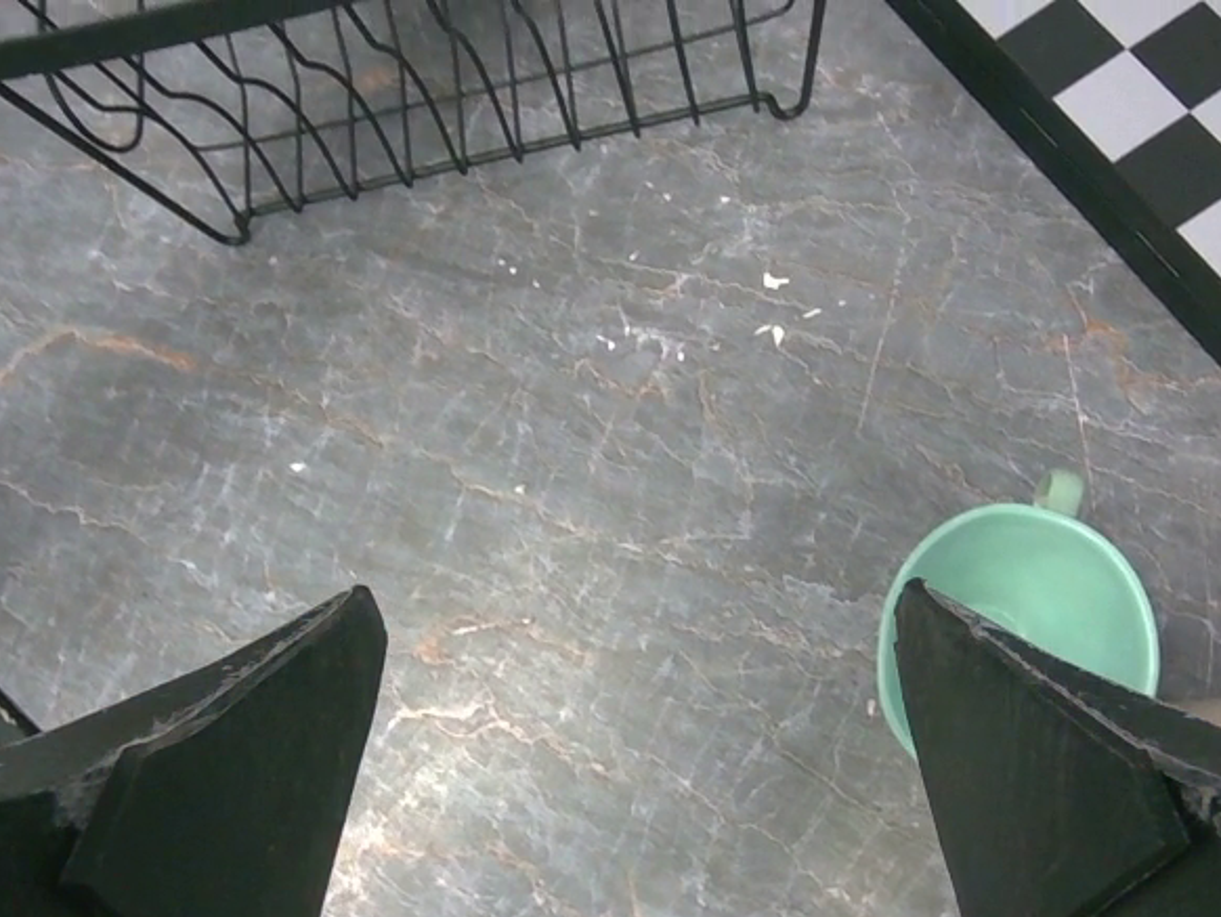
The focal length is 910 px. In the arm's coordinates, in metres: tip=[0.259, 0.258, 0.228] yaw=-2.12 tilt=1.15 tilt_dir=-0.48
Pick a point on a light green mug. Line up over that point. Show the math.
Light green mug: pixel (1018, 561)
Spot straight below the gripper: (724, 691)
Gap right in the image ≈ 0.106 m
Gap up in the image ≈ 0.043 m
Image right, in the arm's axes = (cos(yaw), sin(yaw)) = (cos(-2.12), sin(-2.12)) = (-0.522, -0.853)
Image up, in the arm's axes = (-sin(yaw), cos(yaw)) = (0.853, -0.522)
Move = gap right × image right + gap up × image up = 0.106 × (-0.522, -0.853) + 0.043 × (0.853, -0.522) = (-0.019, -0.113) m
Goal = tip + move = (0.259, 0.258) + (-0.019, -0.113) = (0.240, 0.145) m
Length of the move = √((-0.019)² + (-0.113)²) = 0.115 m
Lined up to begin with (within 0.02 m)? 0.115 ≥ 0.02, so no
